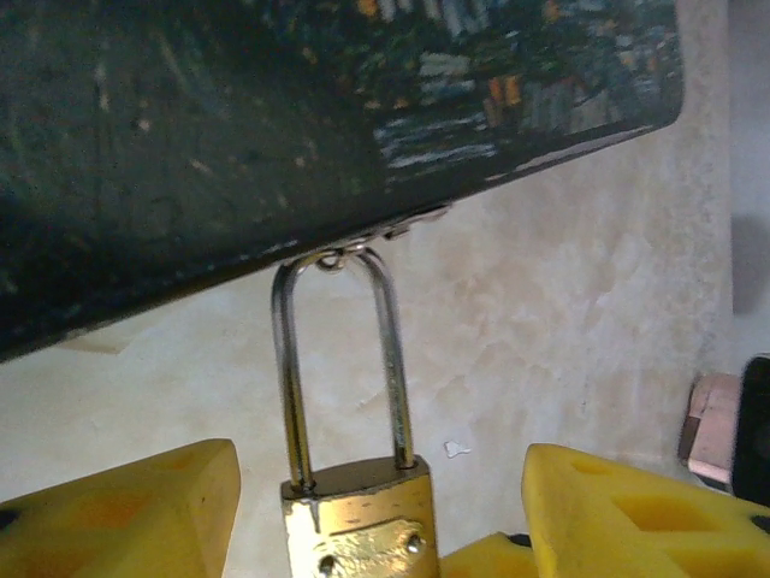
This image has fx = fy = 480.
Query: Hooking the painted starry-night box at (194, 143) and towing it rightward across the picture would take it which way, away from the centre or toward the centre?
Result: toward the centre
Query: A crop window starts centred on the image; to bring it closer to the painted starry-night box at (194, 143), should it slide right or left?
Result: left
